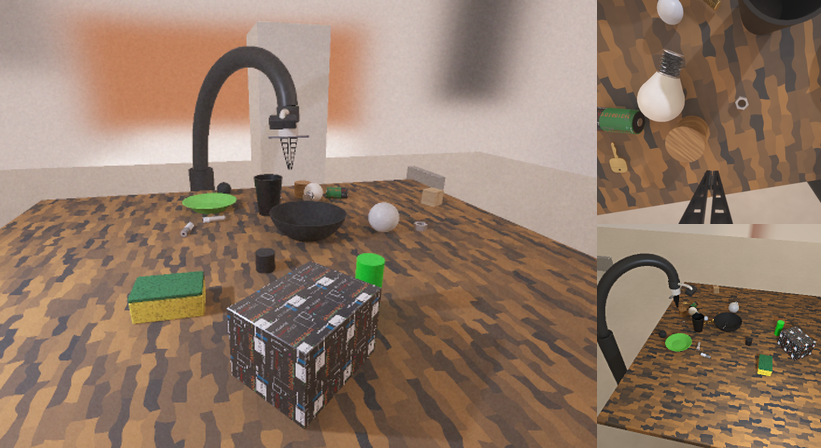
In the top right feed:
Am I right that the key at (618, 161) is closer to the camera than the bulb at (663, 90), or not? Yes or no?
no
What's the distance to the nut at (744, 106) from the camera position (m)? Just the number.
0.20
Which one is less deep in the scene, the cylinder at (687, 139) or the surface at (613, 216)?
cylinder at (687, 139)
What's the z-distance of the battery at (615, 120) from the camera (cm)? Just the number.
21
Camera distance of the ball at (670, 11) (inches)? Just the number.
7
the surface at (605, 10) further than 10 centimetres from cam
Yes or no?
yes
